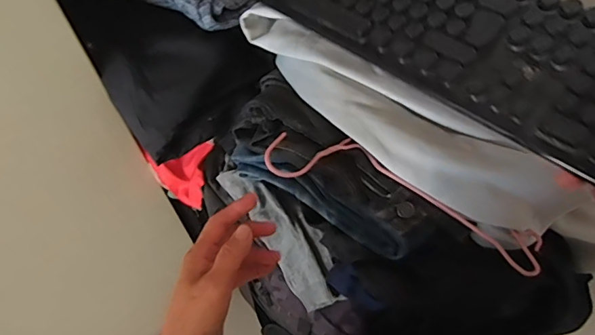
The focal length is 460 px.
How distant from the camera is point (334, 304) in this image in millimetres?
632

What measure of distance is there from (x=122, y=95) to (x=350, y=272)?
36.3cm

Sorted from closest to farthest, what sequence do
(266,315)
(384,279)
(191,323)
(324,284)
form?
(191,323) → (384,279) → (324,284) → (266,315)

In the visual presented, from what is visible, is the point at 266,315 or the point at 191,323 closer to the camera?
the point at 191,323

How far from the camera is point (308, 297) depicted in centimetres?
62.9

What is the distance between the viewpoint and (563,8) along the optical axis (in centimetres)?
37.6

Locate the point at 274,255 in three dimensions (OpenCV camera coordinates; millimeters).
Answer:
(-23, 86, 455)

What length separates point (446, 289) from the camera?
1.694 ft

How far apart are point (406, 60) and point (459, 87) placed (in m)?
0.052

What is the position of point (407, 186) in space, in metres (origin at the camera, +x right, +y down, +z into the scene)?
(0.114, 0.019, 0.479)

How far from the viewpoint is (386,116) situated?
48.2cm

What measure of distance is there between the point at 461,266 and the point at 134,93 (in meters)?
0.440

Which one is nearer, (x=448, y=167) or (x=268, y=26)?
(x=448, y=167)

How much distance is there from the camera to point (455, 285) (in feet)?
1.679

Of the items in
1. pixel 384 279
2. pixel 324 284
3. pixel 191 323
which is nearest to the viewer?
pixel 191 323

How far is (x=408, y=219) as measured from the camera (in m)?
0.481

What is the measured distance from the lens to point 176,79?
0.600 meters

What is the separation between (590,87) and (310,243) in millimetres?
378

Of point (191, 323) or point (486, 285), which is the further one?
point (486, 285)

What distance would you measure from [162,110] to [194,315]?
0.305m

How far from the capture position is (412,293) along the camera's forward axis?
528 millimetres

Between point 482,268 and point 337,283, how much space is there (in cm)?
17.8

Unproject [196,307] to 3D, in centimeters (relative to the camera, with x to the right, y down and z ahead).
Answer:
(-8.0, 11.2, 37.0)
